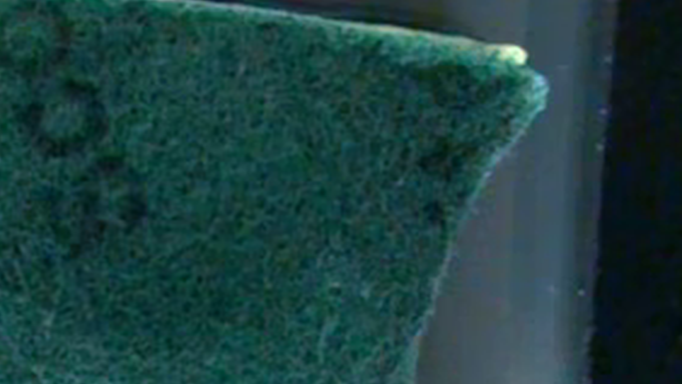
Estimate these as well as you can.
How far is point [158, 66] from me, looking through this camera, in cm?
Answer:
8.3 cm
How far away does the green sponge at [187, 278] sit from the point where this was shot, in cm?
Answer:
8.6 cm
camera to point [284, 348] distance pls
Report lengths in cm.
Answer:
8.9 cm
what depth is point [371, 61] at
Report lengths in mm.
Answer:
87 mm
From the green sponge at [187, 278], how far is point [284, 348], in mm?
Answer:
14 mm
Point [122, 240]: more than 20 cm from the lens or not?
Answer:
no
